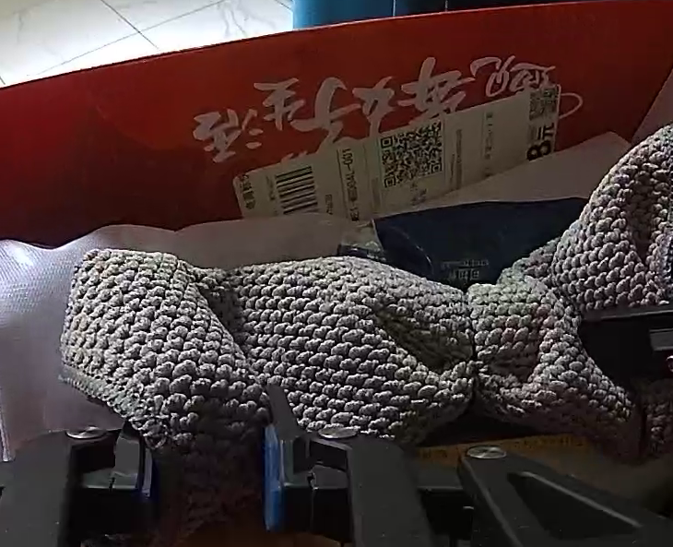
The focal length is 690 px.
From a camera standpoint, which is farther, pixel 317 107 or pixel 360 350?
pixel 317 107

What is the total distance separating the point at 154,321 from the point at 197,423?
0.024 m

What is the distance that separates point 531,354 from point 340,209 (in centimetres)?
10.5

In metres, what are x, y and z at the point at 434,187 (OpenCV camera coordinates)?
(0.039, -0.033, 0.267)

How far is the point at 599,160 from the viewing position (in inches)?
10.63

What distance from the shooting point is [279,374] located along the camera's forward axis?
0.516ft

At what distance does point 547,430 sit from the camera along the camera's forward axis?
0.595ft

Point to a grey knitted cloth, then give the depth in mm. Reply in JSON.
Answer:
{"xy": [341, 326], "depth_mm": 163}

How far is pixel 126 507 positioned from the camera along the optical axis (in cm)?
9.6

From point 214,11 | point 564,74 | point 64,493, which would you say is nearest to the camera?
point 64,493

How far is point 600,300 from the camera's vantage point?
0.183m

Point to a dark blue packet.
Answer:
[479,236]

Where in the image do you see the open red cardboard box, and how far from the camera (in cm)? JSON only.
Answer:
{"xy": [53, 135], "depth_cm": 19.8}

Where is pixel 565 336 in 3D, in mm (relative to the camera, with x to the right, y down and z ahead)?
(63, 17, 181)

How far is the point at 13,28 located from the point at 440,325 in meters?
1.522

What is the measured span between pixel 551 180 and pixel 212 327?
0.581 ft

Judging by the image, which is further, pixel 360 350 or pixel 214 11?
pixel 214 11

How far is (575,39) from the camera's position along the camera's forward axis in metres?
0.236

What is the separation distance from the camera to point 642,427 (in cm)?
18.0

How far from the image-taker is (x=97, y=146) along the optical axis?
20.6 centimetres
